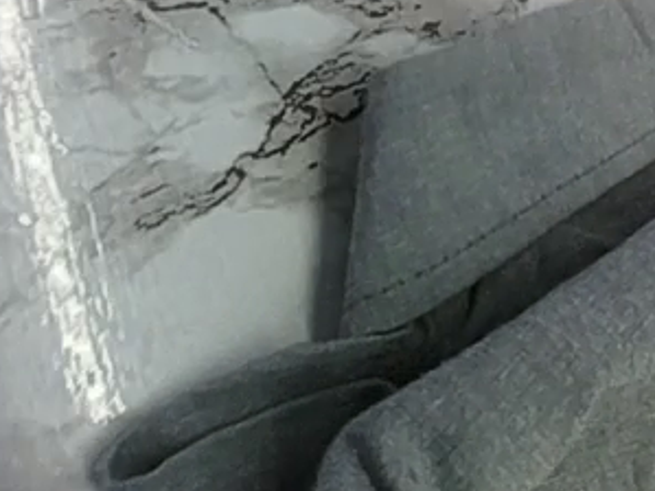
Prompt: How much distance separates the camera from the spot at pixel [465, 95]?
a: 145 millimeters b: 226 millimeters c: 352 millimeters d: 93 millimeters
Response: a

Prompt: Find out if the spot at pixel [185, 49] is farther than 97 millimeters from the camera
a: Yes b: No
Response: a

Prompt: Find the distance between the spot at pixel [123, 25] and the camera.
a: 66 millimeters b: 208 millimeters c: 117 millimeters d: 37 millimeters
Response: c

Prompt: How far off is the spot at pixel [382, 71] from whoever took this picture?
a: 140 millimeters b: 282 millimeters c: 199 millimeters
Response: a

Prompt: Range to the spot at pixel [239, 272]?
a: 243 millimeters b: 912 millimeters c: 471 millimeters d: 126 millimeters
Response: d

Prompt: Need depth of the spot at pixel [294, 82] from the camera.
a: 264 millimeters b: 132 millimeters
Response: b

Prompt: is the camera less than 200 millimeters away from the spot at pixel [364, 119]
a: Yes b: No
Response: a

Prompt: Now find how far the spot at pixel [294, 82] is from the spot at pixel [239, 272].
a: 36 millimeters b: 11 millimeters c: 63 millimeters d: 20 millimeters
Response: a

